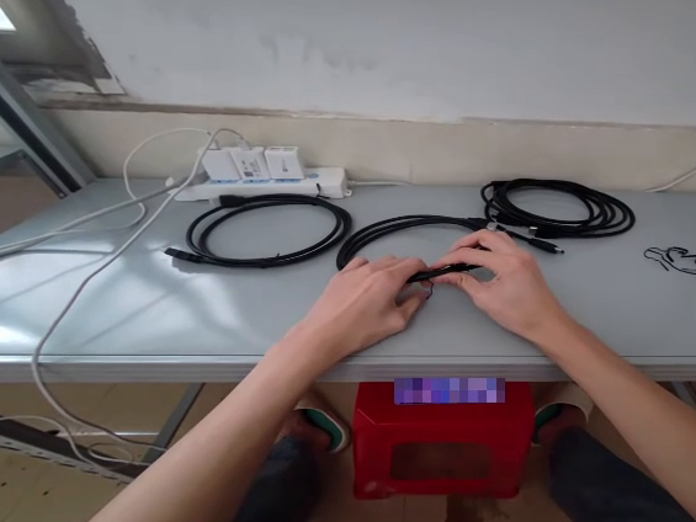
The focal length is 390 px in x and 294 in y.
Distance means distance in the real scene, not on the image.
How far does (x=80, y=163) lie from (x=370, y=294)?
583 millimetres

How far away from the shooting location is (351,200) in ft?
1.89

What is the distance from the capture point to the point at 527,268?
29.5cm

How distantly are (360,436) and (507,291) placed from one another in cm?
48.3

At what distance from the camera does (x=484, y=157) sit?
1.753 ft

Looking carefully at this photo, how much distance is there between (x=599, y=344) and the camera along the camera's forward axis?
0.27 m

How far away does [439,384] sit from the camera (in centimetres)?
58.2

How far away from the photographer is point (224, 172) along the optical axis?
0.59 metres

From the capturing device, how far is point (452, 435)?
1.999 ft

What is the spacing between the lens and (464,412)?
1.909ft

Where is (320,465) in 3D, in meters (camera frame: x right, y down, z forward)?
(-0.048, 0.573, 0.873)

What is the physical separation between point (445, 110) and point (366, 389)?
551 mm

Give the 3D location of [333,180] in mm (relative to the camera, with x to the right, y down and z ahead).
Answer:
(-15, -150, 575)

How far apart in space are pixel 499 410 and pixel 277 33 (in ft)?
2.41

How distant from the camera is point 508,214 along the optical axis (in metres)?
0.47

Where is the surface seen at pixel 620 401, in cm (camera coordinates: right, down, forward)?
(19.6, 13.7, 24.4)
